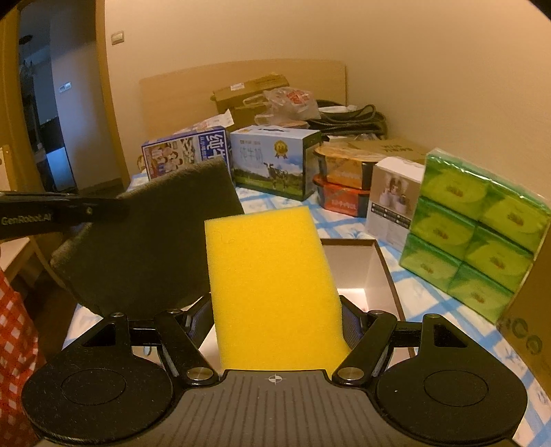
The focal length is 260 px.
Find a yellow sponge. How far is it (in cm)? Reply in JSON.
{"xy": [276, 304], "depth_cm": 12.0}
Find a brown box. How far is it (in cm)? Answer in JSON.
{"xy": [230, 97], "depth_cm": 121.2}
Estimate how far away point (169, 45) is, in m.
1.136
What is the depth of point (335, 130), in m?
1.159
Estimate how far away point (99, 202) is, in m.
0.135
